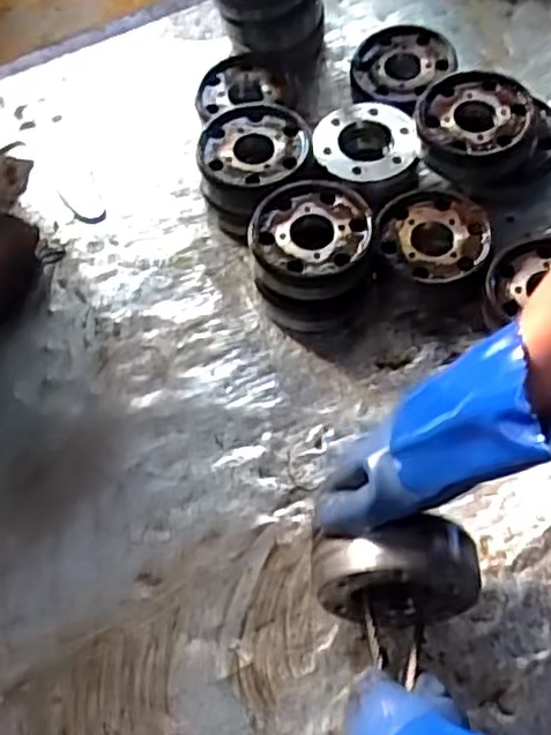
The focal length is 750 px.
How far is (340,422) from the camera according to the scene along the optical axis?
710 millimetres

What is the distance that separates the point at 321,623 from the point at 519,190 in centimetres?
48.8

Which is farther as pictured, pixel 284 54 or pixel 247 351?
pixel 284 54

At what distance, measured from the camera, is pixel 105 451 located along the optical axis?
70.8 cm

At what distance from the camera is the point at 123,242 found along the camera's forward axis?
0.808 metres

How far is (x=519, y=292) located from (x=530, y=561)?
25.3 centimetres

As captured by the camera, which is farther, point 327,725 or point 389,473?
point 327,725

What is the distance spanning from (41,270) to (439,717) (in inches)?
22.56

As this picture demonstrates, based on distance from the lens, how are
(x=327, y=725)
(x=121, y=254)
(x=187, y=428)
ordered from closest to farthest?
1. (x=327, y=725)
2. (x=187, y=428)
3. (x=121, y=254)

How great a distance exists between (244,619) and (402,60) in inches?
23.99

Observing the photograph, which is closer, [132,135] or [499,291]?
[499,291]

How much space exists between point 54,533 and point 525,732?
421mm

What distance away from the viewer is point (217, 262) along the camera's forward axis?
2.619 ft

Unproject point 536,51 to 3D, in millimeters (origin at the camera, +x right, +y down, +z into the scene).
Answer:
(293, -355, 859)

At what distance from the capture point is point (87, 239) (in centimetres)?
81.2

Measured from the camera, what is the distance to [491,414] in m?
0.442

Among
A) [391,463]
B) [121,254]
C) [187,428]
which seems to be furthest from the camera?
[121,254]

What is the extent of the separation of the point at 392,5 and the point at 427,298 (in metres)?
0.369

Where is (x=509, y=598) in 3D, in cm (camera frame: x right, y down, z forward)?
(19.1, 18.8, 61.6)

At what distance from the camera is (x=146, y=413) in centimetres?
72.3

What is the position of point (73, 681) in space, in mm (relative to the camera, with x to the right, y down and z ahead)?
(-166, 258, 611)

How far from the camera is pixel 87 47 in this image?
906 millimetres

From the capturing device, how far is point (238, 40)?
84.5 cm
